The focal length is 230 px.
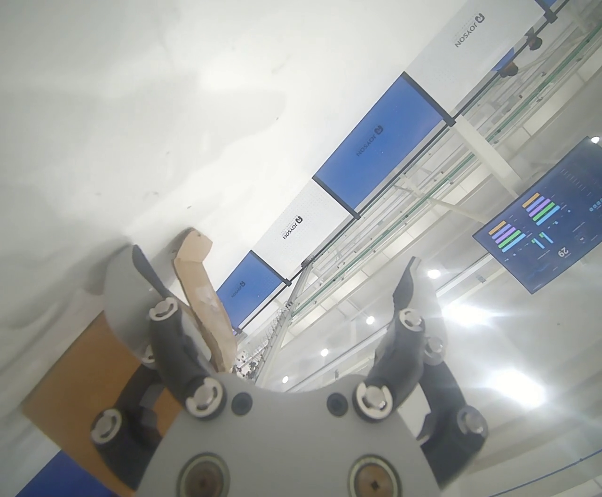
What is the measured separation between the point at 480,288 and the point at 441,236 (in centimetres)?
155.1

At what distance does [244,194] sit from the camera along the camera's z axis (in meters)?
0.181

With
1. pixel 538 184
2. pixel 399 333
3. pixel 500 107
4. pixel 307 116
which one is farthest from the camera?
pixel 500 107

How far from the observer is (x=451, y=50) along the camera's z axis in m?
2.401

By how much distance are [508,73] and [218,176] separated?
4.916 metres

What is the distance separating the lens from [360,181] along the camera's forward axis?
281.7 centimetres

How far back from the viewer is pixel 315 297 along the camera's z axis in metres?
6.545

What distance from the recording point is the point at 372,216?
580.0 cm

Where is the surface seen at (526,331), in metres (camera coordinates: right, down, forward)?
(3.886, 1.388, 3.464)

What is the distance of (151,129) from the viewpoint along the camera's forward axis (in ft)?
0.193

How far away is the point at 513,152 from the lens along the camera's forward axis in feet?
11.309

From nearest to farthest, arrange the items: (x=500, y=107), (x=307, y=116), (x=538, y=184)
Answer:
(x=307, y=116), (x=538, y=184), (x=500, y=107)

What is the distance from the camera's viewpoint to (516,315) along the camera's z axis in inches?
141.41

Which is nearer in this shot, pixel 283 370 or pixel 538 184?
pixel 538 184

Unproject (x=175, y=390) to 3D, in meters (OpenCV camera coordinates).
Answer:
(-0.035, 0.042, 0.065)

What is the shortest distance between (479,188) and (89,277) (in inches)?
201.48

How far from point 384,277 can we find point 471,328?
6.879ft

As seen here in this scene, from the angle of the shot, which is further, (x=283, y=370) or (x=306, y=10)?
(x=283, y=370)

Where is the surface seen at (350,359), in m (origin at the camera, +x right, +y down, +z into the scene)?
(1.329, 2.569, 5.136)

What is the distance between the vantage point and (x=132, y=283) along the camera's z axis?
0.084m

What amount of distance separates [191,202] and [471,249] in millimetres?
5322

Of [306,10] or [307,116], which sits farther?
[307,116]

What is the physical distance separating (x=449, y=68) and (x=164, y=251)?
3654 millimetres
